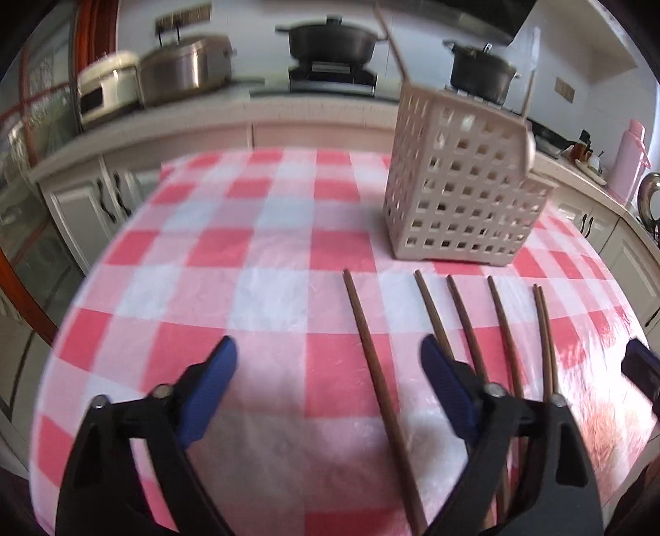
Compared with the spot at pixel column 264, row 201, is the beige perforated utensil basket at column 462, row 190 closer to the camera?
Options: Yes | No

Yes

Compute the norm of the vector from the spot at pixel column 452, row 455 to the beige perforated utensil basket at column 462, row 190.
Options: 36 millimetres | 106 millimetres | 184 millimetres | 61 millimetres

184 millimetres

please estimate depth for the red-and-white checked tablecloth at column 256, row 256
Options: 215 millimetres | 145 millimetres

215 millimetres

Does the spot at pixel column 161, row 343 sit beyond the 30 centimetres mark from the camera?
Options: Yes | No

No

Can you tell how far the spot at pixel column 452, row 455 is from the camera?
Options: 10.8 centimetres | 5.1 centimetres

10.8 centimetres

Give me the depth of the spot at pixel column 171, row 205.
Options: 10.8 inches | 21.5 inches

10.8 inches

